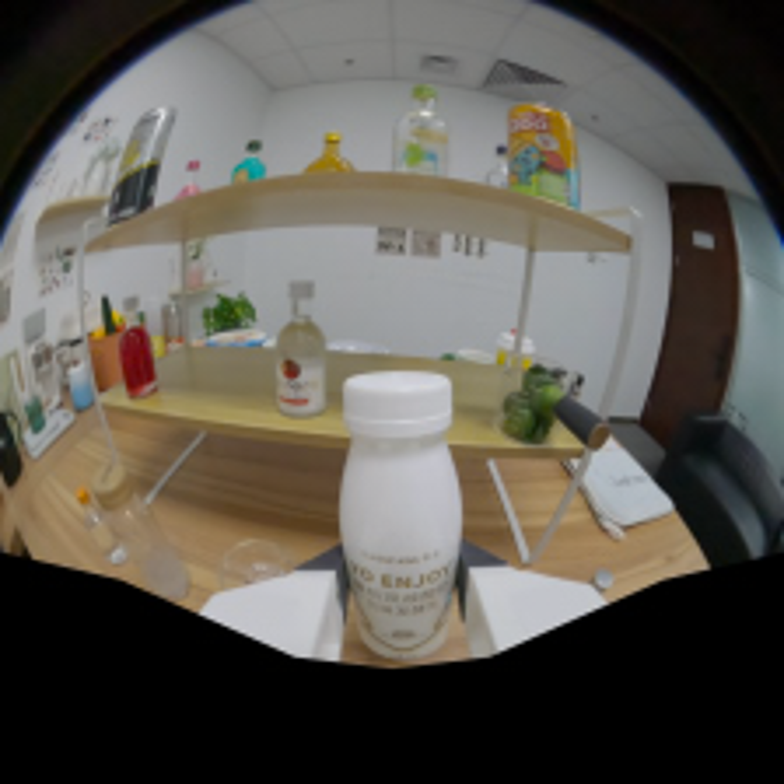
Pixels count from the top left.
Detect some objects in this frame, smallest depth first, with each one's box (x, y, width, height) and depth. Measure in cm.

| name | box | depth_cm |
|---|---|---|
| clear drinking glass | [217, 539, 73, 53] | 20.3 |
| teal bottle | [231, 140, 35, 46] | 23.2 |
| yellow glass bottle | [304, 133, 50, 39] | 23.5 |
| wooden two-tier shelf | [84, 172, 546, 286] | 25.8 |
| white notebook | [581, 438, 95, 87] | 36.9 |

